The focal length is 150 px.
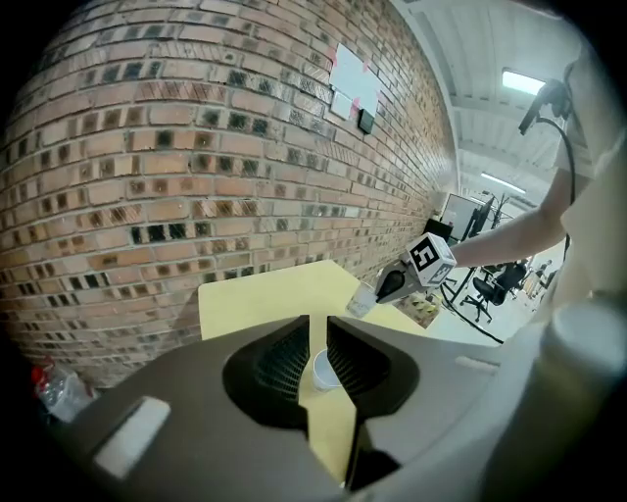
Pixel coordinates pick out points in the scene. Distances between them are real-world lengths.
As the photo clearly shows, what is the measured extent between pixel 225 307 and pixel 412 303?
65.22 inches

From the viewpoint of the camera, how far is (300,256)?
656 mm

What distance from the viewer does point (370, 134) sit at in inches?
22.80

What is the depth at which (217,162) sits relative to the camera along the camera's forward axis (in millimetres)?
315

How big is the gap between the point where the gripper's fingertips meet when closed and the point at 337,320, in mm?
14

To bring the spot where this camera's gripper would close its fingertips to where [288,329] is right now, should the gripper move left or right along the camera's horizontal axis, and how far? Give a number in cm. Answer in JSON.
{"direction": "left", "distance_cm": 2.5}

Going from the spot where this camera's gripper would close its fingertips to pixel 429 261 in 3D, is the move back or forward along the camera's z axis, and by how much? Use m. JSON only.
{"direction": "forward", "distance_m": 0.121}

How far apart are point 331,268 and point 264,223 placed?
0.39 metres

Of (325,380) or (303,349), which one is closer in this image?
(303,349)

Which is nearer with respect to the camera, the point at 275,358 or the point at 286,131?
the point at 275,358

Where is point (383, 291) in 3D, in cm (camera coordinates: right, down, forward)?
(17.0, 11.7, 34.1)

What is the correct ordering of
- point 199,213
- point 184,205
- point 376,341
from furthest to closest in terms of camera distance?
point 199,213
point 184,205
point 376,341

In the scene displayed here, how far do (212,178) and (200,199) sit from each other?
0.06 metres

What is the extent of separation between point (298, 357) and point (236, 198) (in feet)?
1.41

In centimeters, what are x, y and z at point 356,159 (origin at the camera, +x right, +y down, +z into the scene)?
(18.2, -38.4, 59.8)

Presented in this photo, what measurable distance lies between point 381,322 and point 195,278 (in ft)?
2.08

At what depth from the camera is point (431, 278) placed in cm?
22.9

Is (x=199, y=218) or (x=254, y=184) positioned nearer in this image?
(x=199, y=218)

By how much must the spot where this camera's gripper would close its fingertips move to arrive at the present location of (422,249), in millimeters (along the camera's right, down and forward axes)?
(200, -44, 141)

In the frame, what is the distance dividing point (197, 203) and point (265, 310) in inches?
14.14

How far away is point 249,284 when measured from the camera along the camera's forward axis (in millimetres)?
486

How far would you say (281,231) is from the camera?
0.54 m

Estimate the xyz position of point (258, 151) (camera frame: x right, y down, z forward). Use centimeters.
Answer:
(-16.3, -26.6, 36.5)

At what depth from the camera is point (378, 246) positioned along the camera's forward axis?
3.770 ft

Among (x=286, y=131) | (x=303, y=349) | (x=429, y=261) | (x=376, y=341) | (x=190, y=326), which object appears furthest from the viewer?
(x=190, y=326)

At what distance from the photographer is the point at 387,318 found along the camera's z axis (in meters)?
0.46

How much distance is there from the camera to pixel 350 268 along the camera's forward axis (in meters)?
1.00
